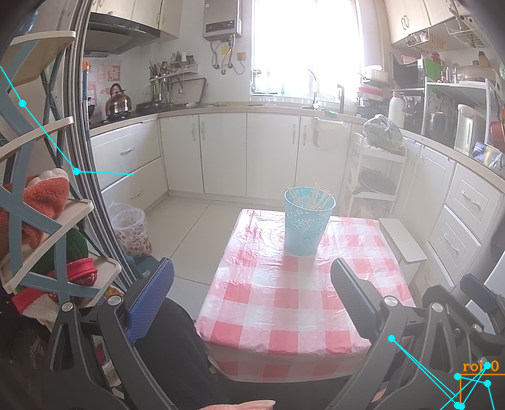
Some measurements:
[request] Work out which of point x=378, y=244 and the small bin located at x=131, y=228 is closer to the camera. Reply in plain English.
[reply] Pretty sure it's point x=378, y=244.
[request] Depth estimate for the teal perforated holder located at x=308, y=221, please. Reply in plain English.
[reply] About 17.6 inches from the camera.
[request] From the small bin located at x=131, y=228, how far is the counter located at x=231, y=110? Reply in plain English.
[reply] Looks like 39.7 inches.
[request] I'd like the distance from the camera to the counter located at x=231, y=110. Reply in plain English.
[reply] The depth is 49.3 inches.
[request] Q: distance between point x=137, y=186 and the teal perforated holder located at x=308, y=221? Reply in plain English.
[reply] Around 50.5 inches, point to point.
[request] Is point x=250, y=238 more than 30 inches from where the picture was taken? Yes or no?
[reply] No.
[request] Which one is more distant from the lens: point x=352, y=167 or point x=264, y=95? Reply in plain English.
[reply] Probably point x=264, y=95.
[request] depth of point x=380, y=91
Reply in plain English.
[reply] That's 43.1 inches.
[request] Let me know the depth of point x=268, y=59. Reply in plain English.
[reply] Roughly 58.4 inches from the viewpoint.
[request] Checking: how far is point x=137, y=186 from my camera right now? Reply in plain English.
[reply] Around 49.7 inches.
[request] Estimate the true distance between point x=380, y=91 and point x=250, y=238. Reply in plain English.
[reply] I'd say 60.3 inches.
